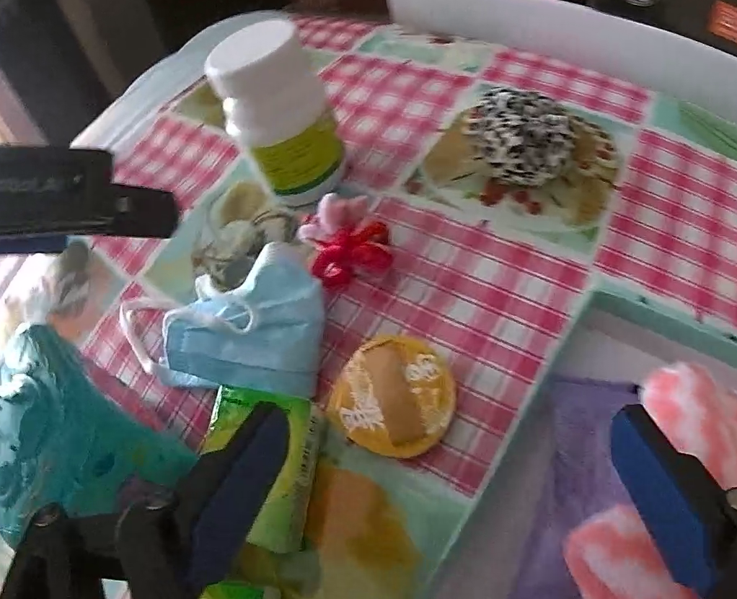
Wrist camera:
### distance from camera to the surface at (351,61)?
327mm.

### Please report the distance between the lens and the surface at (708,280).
176mm.

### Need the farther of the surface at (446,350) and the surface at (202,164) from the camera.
The surface at (202,164).

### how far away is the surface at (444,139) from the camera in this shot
262mm.

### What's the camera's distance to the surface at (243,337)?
189mm.

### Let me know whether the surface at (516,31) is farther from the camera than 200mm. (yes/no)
Yes.

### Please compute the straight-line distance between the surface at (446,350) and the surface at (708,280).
141mm.

